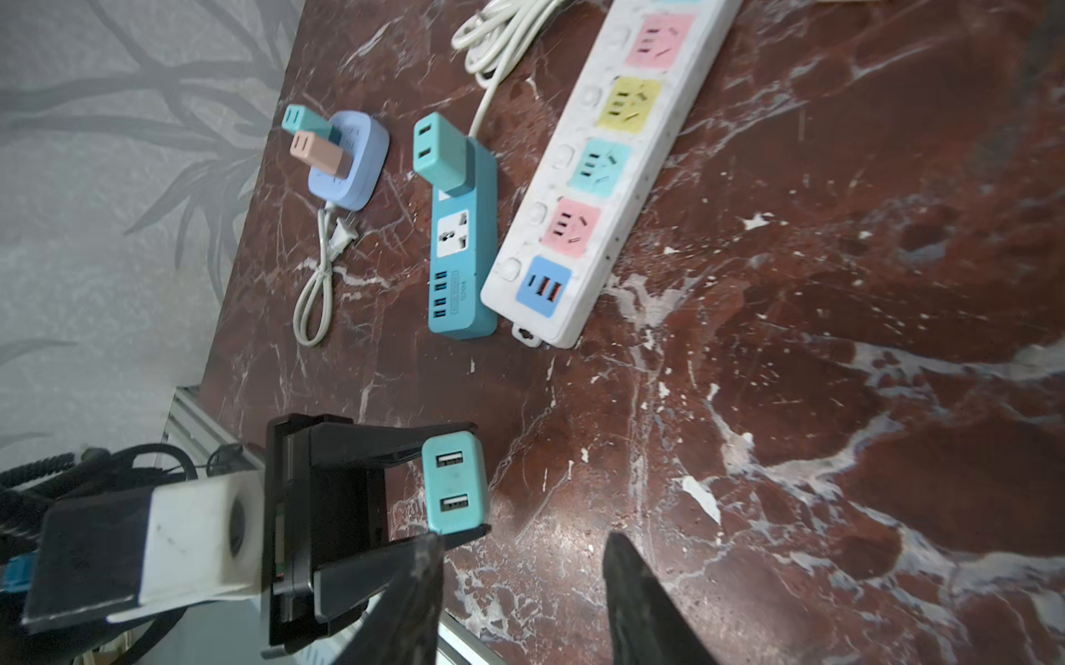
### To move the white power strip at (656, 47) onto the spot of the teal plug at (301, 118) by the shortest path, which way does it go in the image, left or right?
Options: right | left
left

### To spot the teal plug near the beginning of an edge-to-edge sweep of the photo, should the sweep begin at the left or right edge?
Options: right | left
left

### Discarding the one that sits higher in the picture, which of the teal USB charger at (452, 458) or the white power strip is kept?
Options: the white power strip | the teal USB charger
the teal USB charger

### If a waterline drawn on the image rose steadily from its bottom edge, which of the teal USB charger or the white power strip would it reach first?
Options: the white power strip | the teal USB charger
the teal USB charger

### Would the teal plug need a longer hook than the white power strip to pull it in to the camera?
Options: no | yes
yes

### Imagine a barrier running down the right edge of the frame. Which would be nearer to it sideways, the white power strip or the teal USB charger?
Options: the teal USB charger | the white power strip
the white power strip

